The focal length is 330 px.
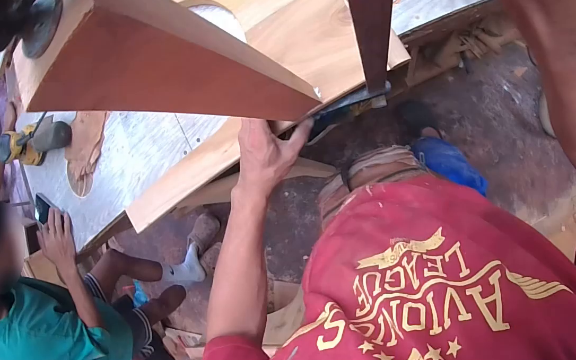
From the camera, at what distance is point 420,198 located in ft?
1.206

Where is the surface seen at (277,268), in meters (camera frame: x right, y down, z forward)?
(-0.055, 0.406, 1.475)

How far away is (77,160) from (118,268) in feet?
2.374

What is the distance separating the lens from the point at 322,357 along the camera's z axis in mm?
214

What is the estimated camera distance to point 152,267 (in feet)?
4.291

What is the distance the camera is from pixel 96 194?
2.126 ft

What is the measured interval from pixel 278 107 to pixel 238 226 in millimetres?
186

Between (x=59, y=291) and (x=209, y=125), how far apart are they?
2.050 ft

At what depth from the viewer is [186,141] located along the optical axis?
1.832ft

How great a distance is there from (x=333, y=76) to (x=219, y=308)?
36.0cm

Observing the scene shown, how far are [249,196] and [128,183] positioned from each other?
0.323 metres

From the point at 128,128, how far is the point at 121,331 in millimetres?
692

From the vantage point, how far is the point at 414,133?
119.4 centimetres

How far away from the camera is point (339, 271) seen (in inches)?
13.33

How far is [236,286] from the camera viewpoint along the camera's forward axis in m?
0.413

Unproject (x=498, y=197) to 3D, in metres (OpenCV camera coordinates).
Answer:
(0.854, 0.062, 1.138)

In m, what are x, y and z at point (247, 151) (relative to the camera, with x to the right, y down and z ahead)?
(-0.054, -0.037, 0.429)

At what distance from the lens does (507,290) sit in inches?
7.11
